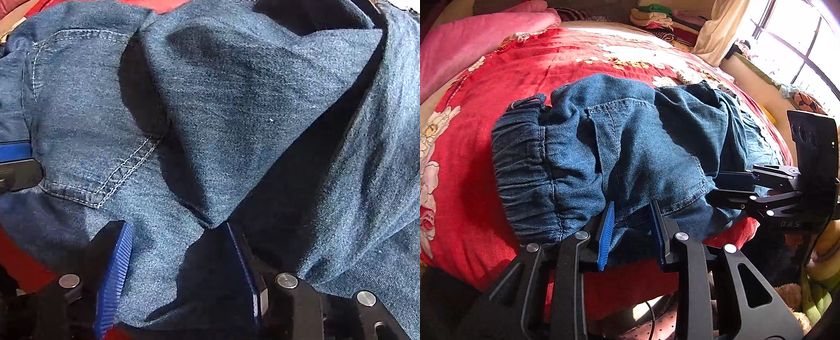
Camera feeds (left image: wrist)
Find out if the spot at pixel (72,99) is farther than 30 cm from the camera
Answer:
no
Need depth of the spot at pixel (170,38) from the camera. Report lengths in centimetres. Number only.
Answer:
11.5
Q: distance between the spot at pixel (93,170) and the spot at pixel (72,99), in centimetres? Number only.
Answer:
4.7
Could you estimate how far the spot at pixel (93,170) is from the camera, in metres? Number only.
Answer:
0.121
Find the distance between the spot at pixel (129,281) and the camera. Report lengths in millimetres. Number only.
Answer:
105
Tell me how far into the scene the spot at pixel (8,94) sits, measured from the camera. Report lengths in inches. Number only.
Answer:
5.6
